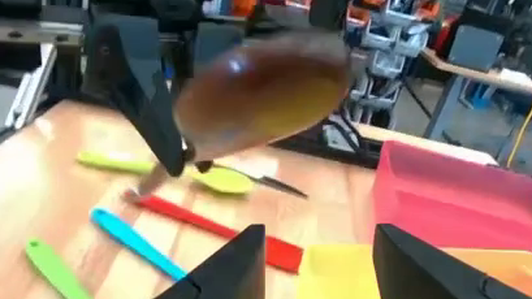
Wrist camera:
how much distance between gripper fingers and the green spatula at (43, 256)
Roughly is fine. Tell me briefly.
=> Roughly 0.31 metres.
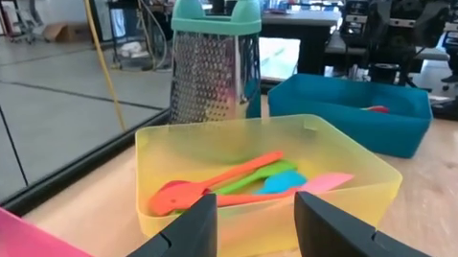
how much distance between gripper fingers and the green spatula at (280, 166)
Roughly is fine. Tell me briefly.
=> Roughly 0.32 metres.
